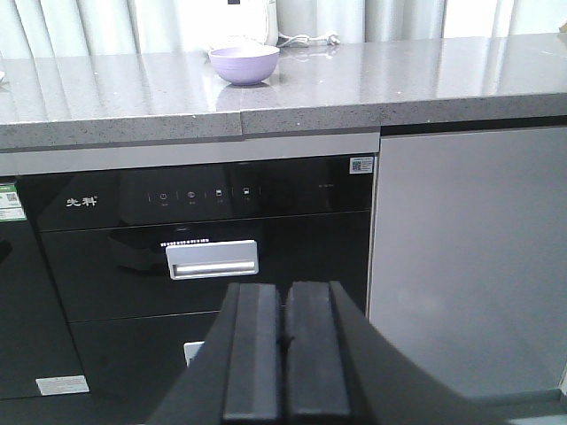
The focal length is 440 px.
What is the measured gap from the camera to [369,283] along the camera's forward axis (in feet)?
2.826

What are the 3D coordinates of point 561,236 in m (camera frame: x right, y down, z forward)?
(0.533, 0.071, 0.848)

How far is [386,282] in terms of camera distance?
2.842ft

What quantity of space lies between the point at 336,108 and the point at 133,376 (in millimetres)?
701

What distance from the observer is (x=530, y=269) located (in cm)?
87.9

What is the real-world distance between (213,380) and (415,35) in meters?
1.368

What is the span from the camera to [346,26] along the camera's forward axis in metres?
1.240

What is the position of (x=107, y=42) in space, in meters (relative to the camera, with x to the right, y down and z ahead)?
(-0.487, -0.440, 1.239)

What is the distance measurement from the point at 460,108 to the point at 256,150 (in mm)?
332

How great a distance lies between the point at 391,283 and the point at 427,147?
0.286m

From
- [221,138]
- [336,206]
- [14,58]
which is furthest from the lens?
[14,58]

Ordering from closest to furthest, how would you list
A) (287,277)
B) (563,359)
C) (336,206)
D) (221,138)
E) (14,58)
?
(221,138)
(336,206)
(287,277)
(563,359)
(14,58)

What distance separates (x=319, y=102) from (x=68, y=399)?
0.823m

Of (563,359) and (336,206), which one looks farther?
(563,359)

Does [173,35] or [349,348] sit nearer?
[349,348]

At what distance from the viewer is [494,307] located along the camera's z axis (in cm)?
92.0

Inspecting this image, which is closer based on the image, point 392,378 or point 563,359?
point 392,378

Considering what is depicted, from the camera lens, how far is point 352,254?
829 millimetres

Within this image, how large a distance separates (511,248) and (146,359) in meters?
0.763

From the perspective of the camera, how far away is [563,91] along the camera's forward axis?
710 mm

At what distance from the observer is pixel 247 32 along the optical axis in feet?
3.458

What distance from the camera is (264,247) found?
81.1cm

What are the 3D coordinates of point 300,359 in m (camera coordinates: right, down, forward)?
(0.003, 0.030, 0.083)
